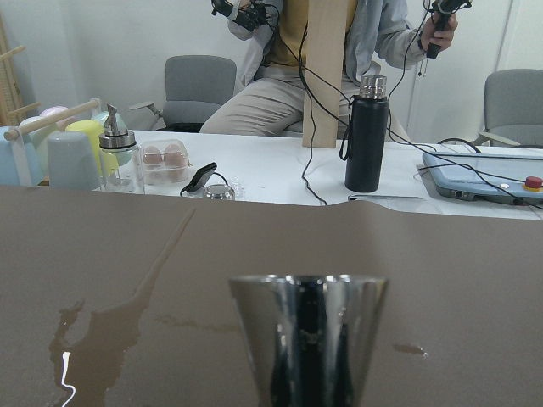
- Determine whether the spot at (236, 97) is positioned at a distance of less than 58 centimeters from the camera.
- no
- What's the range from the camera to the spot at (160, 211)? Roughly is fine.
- From the viewpoint of this photo, the spot at (160, 211) is 50 centimeters away.
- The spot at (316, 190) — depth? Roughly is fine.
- The camera depth at the spot at (316, 190) is 83 centimeters.
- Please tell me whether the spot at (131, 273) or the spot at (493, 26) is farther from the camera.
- In terms of distance to the camera, between the spot at (131, 273) and the spot at (493, 26) the larger belongs to the spot at (493, 26).
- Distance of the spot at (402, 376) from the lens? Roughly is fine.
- Relative to the camera, the spot at (402, 376) sits at a depth of 27 centimeters.
